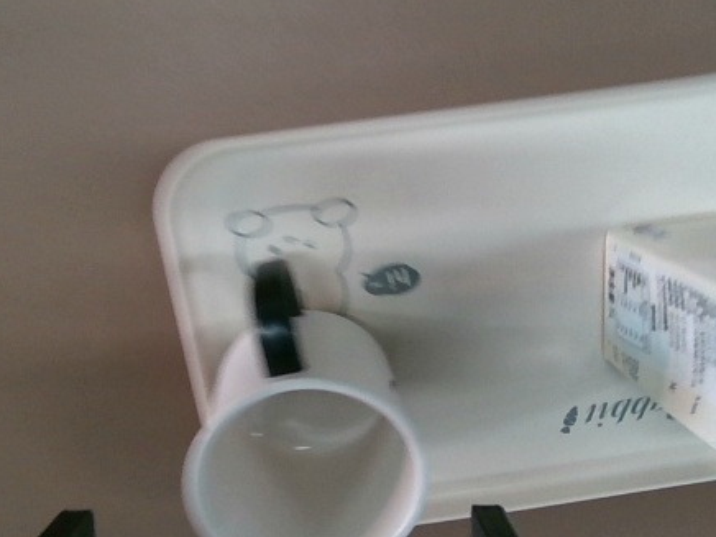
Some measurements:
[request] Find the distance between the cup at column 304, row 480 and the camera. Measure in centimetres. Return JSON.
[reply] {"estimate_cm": 31.7}
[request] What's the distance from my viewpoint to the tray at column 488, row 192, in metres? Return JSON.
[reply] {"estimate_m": 0.309}
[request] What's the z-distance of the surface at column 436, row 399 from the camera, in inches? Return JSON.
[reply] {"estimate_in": 13.4}
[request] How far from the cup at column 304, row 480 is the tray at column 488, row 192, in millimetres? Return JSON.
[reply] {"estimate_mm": 168}
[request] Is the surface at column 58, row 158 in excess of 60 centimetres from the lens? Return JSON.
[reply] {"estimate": false}
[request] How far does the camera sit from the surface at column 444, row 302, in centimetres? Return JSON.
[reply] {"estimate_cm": 32.4}
